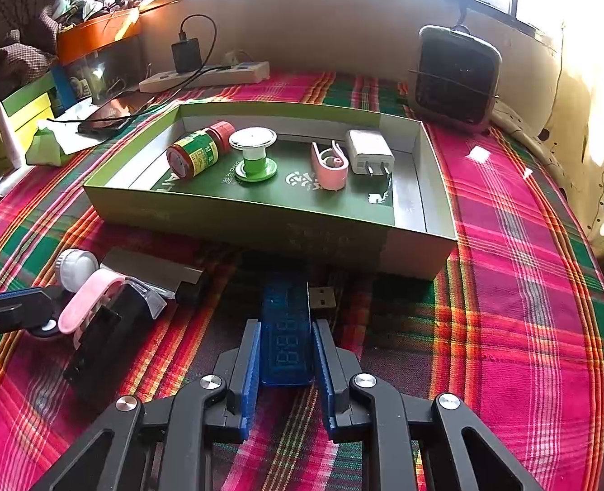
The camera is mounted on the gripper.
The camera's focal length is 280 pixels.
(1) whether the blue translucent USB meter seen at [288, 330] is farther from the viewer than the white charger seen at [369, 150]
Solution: No
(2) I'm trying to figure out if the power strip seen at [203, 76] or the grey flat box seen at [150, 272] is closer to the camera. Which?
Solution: The grey flat box
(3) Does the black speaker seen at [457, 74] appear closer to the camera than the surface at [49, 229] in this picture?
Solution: No
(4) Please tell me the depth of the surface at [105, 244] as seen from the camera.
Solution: 16.5 cm
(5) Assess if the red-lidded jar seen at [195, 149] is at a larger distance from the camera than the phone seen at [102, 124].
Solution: No
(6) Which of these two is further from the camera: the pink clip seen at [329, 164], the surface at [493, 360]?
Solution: The pink clip seen at [329, 164]
